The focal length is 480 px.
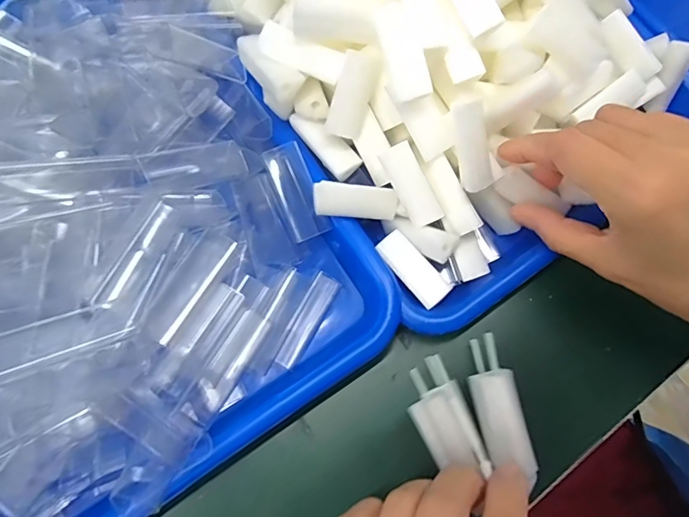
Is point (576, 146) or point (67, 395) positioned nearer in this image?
point (576, 146)

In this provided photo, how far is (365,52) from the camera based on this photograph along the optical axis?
24.7cm

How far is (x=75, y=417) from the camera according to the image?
252 mm

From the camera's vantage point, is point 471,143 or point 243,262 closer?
point 471,143

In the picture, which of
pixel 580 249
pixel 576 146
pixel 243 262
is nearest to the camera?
pixel 576 146

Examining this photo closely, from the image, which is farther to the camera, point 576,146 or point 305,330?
point 305,330

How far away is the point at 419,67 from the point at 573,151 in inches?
3.31

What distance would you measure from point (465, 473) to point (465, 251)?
0.366 feet

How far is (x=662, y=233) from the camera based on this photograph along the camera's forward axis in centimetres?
18.7

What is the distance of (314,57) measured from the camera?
24.8 cm

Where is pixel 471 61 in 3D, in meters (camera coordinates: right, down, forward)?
(0.067, -0.104, 0.234)

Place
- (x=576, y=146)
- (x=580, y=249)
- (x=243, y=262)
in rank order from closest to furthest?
(x=576, y=146), (x=580, y=249), (x=243, y=262)

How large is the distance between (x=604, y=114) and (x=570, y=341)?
0.484 feet

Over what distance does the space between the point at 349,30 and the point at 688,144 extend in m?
0.170

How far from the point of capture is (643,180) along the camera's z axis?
0.184 m

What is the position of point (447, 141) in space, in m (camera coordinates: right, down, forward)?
(0.056, -0.063, 0.244)

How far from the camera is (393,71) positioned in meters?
0.228

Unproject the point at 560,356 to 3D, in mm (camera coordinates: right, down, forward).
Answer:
(138, 62, 297)

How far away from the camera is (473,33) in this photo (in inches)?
8.99

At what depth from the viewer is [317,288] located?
28.1 centimetres

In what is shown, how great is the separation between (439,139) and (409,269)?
0.238 feet

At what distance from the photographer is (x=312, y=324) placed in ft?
0.919

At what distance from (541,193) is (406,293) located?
95 mm
